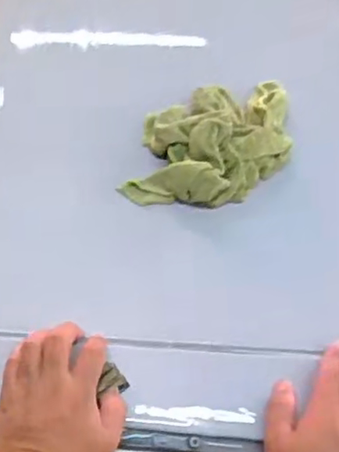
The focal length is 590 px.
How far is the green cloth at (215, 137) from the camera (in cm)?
61.0
